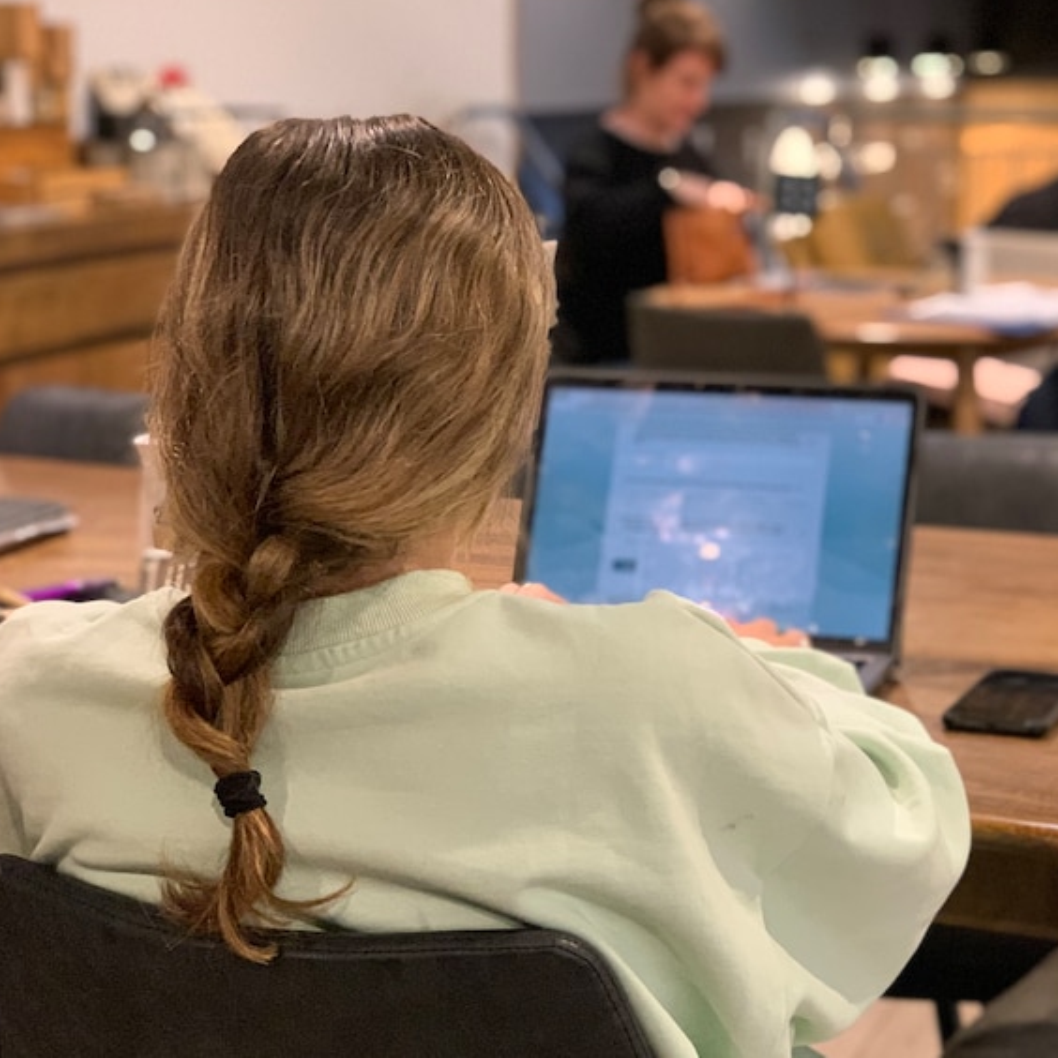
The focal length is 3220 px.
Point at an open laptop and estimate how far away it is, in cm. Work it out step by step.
Position in the image: (730, 501)
Opposite edges: (531, 468), (906, 531)
Size in pixels = √((906 − 531)² + (531 − 468)²) = 380 px
Actual size ≈ 30.8 cm
Depth = focal length × actual size ÷ size in pixels = 3220 × 30.8 ÷ 380 = 261.0 cm
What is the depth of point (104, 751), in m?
1.966
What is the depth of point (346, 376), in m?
1.882
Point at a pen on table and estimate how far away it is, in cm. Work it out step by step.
Position in the image: (74, 589)
Opposite edges: (23, 595), (117, 586)
Size in pixels = √((117 − 23)² + (595 − 586)²) = 94 px
Actual size ≈ 7.9 cm
Depth = focal length × actual size ÷ size in pixels = 3220 × 7.9 ÷ 94 = 270.6 cm
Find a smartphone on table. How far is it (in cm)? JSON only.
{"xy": [1017, 702], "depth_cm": 246.7}
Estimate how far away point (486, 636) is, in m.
1.915
